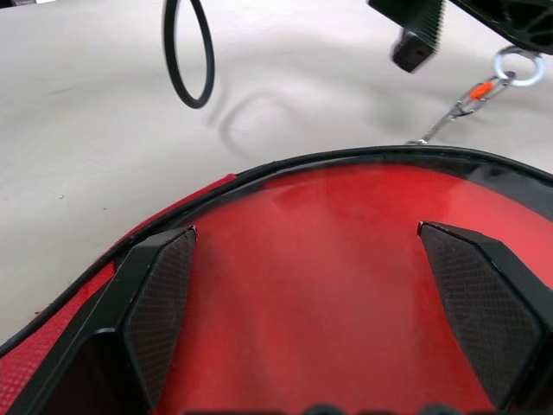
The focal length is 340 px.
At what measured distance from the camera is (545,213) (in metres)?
0.123

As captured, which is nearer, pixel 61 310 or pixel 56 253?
pixel 61 310

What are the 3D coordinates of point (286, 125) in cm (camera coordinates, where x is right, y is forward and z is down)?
(0.8, 17.1, -4.1)

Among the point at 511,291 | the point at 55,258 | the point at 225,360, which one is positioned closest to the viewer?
the point at 511,291

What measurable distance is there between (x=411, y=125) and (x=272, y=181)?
0.083m

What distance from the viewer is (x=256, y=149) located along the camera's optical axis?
0.155 m

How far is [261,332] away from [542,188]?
0.121m

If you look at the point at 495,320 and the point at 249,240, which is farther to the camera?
the point at 249,240

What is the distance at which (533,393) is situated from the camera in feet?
0.198

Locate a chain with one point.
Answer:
[458,109]

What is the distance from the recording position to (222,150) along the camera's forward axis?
0.156 metres

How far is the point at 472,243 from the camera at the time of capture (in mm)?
78

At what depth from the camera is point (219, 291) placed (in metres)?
0.100

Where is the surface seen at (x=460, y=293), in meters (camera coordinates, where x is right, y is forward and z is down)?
(0.045, 0.080, 0.020)

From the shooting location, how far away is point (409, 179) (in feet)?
0.431

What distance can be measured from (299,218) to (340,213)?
0.047 feet

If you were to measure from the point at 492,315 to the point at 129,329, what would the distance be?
0.231 feet

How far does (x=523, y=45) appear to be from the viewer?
0.425ft
